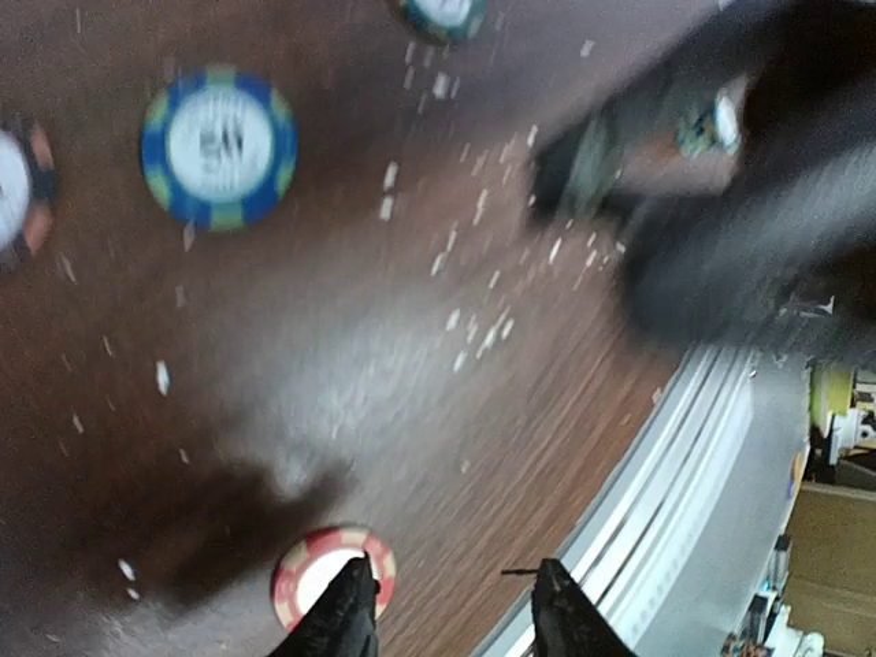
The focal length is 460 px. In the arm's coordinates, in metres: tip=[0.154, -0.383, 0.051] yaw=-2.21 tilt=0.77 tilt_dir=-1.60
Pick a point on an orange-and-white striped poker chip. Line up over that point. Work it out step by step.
Orange-and-white striped poker chip: at (315, 561)
Going straight down, the gripper lands at: (362, 520)
Error right in the image ~ -0.017 m
Error up in the image ~ -0.009 m
Image right, in the arm's axes = (cos(yaw), sin(yaw)) = (cos(-2.21), sin(-2.21)) = (-0.597, -0.803)
Image up, in the arm's axes = (-sin(yaw), cos(yaw)) = (0.803, -0.597)
Move = error right * image right + error up * image up = -0.017 * (-0.597, -0.803) + (-0.009) * (0.803, -0.597) = (0.003, 0.019) m
New position = tip + move = (0.154, -0.383) + (0.003, 0.019) = (0.157, -0.364) m
Length of the move = sqrt(0.003**2 + 0.019**2) = 0.019 m
Already lined up (within 0.02 m)? 0.019 < 0.02, so yes
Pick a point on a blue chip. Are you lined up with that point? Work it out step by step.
Blue chip: at (221, 136)
Going straight down, the gripper lands at: (362, 520)
Error right in the image ~ -0.044 m
Error up in the image ~ 0.102 m
Image right, in the arm's axes = (cos(yaw), sin(yaw)) = (cos(-2.21), sin(-2.21)) = (-0.597, -0.803)
Image up, in the arm's axes = (-sin(yaw), cos(yaw)) = (0.803, -0.597)
Move = error right * image right + error up * image up = -0.044 * (-0.597, -0.803) + 0.102 * (0.803, -0.597) = (0.108, -0.026) m
New position = tip + move = (0.154, -0.383) + (0.108, -0.026) = (0.262, -0.409) m
Length of the move = sqrt(0.108**2 + (-0.026)**2) = 0.111 m
Lined up (within 0.02 m)? 0.111 >= 0.02, so no
